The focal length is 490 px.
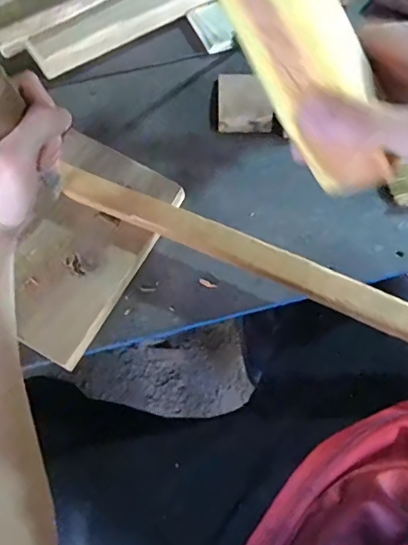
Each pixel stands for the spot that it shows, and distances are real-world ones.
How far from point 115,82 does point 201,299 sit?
283mm

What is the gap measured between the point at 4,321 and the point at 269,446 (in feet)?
0.88

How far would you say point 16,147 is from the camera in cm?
27.0

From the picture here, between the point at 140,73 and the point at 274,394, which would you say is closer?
the point at 274,394

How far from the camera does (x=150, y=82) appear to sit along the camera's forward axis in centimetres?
55.7

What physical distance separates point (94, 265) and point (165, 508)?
21.9cm

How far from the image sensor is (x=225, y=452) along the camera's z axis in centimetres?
45.4

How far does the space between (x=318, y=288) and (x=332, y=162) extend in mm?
189

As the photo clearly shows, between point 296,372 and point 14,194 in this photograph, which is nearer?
point 14,194

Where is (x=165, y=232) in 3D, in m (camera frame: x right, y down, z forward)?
(-0.036, -0.037, 0.451)

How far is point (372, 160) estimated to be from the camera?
236mm

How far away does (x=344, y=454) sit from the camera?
39.7cm

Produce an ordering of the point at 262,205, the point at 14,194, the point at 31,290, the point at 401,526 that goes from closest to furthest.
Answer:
1. the point at 14,194
2. the point at 401,526
3. the point at 31,290
4. the point at 262,205

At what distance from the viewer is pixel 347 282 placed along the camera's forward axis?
16.45 inches

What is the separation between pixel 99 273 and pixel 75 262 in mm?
26

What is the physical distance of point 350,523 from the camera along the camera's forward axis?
34.7 centimetres

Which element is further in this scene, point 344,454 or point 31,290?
point 31,290

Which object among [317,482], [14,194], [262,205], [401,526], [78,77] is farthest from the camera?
[78,77]

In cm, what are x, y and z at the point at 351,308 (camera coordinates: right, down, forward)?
(12.3, 3.0, 41.5)

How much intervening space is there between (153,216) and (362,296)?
0.638ft

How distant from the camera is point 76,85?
549mm

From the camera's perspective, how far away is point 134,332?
1.488 feet

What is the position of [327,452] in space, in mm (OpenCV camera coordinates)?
(98, 142, 402)
